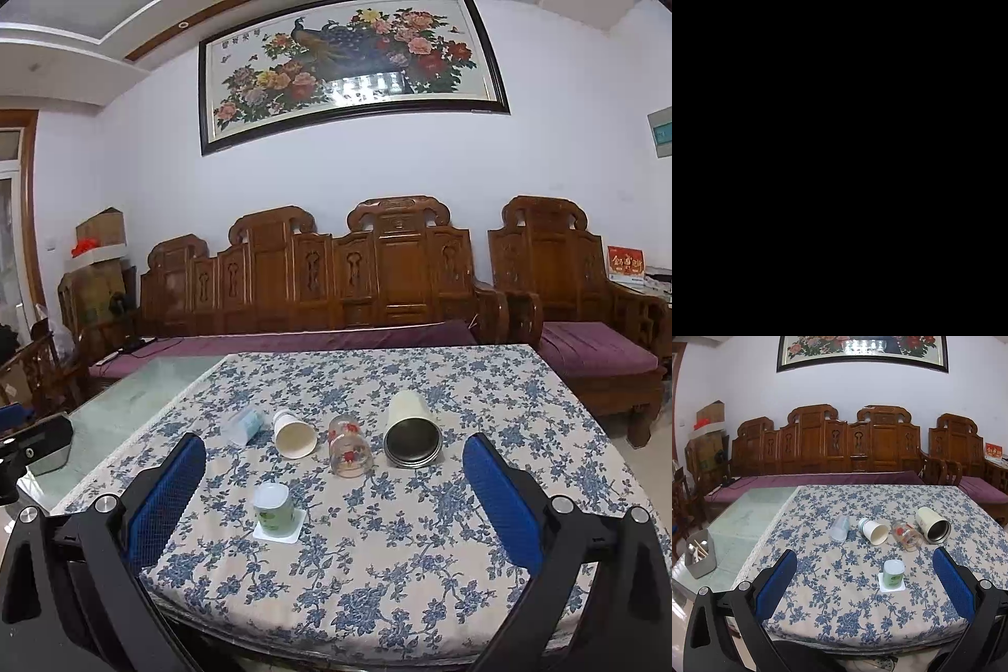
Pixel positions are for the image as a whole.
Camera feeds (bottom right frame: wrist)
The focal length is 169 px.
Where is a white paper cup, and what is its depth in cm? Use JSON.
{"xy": [873, 531], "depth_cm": 49.1}
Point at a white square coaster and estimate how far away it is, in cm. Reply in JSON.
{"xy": [886, 589], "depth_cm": 36.6}
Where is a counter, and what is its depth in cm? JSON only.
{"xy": [1002, 562], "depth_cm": 39.4}
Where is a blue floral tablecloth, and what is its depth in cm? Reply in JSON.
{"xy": [838, 589], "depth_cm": 36.4}
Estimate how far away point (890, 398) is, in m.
1.405
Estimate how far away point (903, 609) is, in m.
0.313
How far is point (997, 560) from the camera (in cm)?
40.8
